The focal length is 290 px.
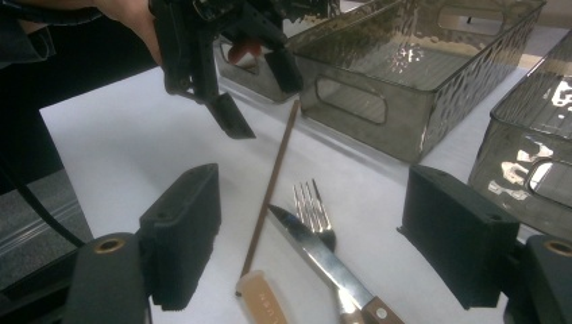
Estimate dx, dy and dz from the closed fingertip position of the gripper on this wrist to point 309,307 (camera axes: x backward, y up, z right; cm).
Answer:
(-7.5, -8.6, 0.7)

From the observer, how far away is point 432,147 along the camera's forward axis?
27.7cm

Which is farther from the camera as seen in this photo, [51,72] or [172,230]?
[51,72]

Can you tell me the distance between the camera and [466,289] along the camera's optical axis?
0.07 meters

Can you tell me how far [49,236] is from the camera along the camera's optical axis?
3.649ft

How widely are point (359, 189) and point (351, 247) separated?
0.06m

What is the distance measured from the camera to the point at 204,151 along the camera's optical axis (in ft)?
1.06

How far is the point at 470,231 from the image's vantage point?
7.2 cm

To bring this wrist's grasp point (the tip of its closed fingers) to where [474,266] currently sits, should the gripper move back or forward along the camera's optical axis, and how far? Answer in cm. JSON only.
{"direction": "back", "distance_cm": 4.1}

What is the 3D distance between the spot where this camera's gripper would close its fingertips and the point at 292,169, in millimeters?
173

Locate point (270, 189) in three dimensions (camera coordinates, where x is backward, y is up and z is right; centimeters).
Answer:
(-26.9, -2.5, -1.4)

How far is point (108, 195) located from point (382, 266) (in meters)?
0.26

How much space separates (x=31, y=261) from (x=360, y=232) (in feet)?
4.25

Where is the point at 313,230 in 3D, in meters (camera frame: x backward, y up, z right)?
(-0.230, -0.053, 0.022)

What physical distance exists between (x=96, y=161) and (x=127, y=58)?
1.04m

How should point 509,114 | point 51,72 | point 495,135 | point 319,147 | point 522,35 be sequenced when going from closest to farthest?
point 495,135, point 509,114, point 319,147, point 522,35, point 51,72

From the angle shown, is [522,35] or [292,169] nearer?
[292,169]

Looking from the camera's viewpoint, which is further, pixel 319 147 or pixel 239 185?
pixel 319 147

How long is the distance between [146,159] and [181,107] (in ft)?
0.36

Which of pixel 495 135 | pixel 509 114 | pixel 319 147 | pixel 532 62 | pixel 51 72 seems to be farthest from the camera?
pixel 51 72

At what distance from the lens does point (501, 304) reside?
175 millimetres

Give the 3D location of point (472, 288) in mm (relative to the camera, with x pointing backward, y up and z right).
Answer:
(-73, -32, 47)

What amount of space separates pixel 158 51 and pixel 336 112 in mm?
173

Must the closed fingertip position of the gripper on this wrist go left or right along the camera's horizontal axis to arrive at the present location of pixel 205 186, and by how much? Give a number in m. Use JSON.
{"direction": "left", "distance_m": 0.032}

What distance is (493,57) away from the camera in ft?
0.93

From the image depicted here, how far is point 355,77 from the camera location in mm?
258

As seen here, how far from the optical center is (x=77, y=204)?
1.21m
